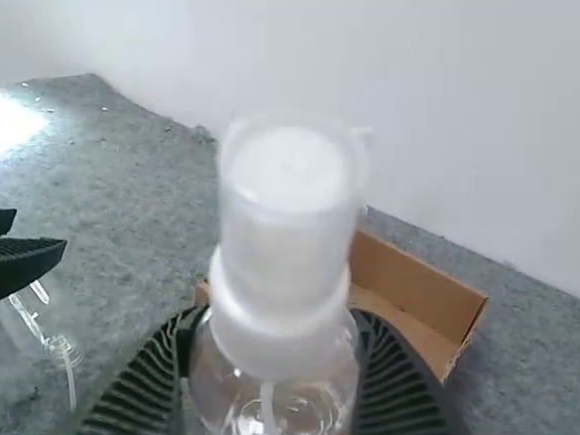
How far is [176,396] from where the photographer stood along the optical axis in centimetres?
8.9

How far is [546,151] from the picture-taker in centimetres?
42.2

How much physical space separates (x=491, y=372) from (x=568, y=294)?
0.166 meters

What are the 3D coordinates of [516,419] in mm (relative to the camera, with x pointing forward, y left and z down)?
(318, -160, 143)

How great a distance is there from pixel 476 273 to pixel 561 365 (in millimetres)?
116

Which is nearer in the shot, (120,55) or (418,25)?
(418,25)

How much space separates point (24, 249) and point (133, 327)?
14.5 cm

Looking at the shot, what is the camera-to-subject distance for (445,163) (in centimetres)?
47.8

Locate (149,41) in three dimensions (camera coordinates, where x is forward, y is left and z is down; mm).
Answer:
(640, 196, -245)

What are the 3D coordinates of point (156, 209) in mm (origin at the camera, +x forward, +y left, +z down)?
(469, 137, -8)

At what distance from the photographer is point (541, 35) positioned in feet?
1.279

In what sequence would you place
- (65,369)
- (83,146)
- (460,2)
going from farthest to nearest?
(83,146), (460,2), (65,369)

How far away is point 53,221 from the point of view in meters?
0.426

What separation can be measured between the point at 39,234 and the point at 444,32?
41.5cm

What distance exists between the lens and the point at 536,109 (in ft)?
1.356

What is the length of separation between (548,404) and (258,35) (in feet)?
1.542

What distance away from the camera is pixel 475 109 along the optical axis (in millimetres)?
442

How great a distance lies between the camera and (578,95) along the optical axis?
1.284ft

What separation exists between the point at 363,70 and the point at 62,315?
0.369 metres

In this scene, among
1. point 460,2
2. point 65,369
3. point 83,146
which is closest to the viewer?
point 65,369

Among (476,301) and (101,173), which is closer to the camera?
(476,301)

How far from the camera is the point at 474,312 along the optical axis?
1.144 ft
